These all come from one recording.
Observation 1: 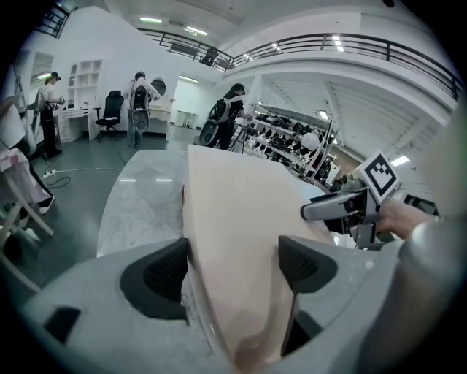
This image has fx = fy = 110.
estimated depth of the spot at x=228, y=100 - 147 centimeters
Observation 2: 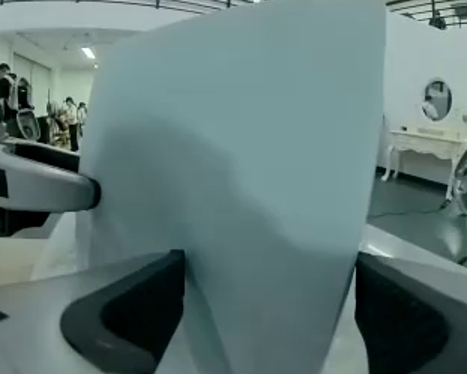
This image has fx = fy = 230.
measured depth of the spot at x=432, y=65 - 209 centimeters
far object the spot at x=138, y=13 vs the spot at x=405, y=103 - the spot at x=138, y=13
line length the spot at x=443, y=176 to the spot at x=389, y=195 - 94 centimeters
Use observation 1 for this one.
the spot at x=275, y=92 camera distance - 297 centimeters
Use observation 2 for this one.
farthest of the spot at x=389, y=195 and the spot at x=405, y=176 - the spot at x=405, y=176
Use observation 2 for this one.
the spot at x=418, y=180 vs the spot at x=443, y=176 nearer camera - the spot at x=443, y=176
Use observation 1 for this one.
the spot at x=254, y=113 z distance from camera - 259 centimeters
